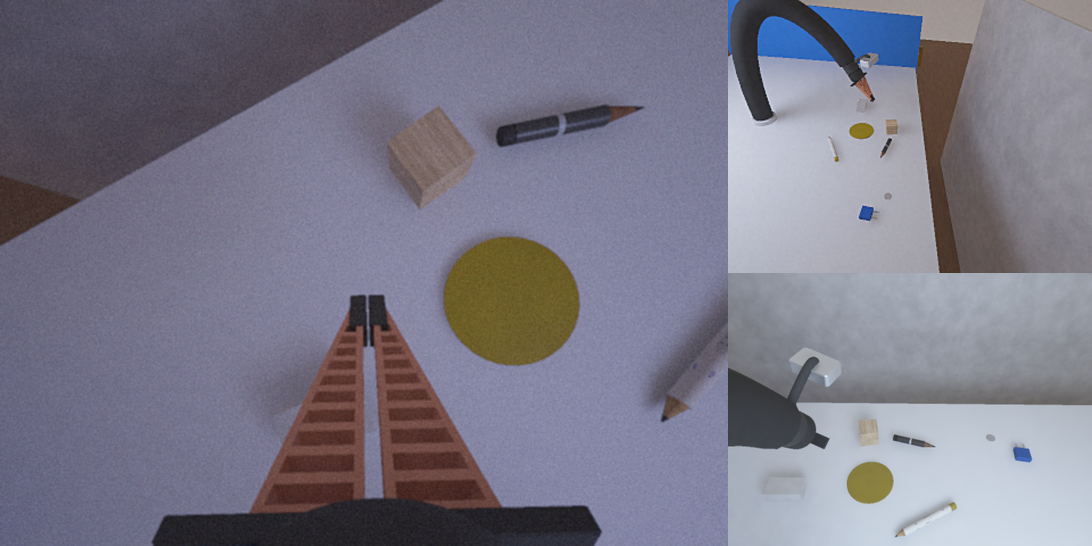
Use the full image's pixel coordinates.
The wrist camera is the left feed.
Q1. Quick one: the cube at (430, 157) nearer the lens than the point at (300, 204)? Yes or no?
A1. Yes

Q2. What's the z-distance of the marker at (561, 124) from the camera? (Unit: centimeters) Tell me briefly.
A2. The marker at (561, 124) is at a depth of 24.3 cm.

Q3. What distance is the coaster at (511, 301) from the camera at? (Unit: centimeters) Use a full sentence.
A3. Along the camera's viewing axis, the coaster at (511, 301) is 24.7 cm out.

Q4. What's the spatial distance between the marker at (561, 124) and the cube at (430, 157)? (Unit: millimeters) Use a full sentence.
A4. The segment joining the marker at (561, 124) and the cube at (430, 157) has a length of 113 mm.

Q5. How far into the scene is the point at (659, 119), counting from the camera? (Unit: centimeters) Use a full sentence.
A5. The camera is separated from the point at (659, 119) by 24.9 cm.

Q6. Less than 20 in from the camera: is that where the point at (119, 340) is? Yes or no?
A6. Yes

